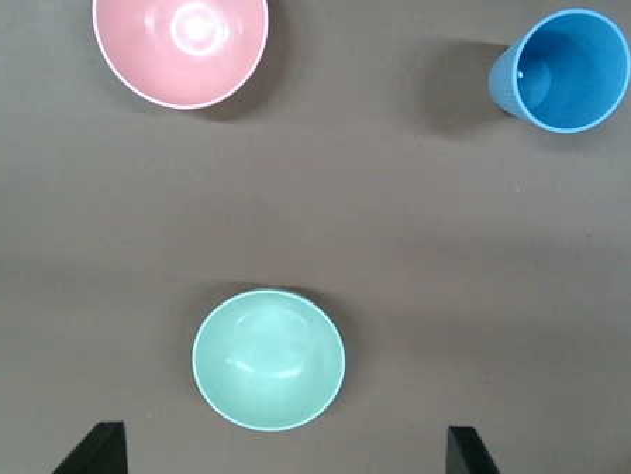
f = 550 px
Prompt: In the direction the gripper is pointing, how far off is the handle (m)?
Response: Not in view.

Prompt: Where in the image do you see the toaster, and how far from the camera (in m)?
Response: Not visible.

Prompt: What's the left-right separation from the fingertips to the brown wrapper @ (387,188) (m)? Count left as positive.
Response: Not in this picture.

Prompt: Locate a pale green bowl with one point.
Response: (269,359)

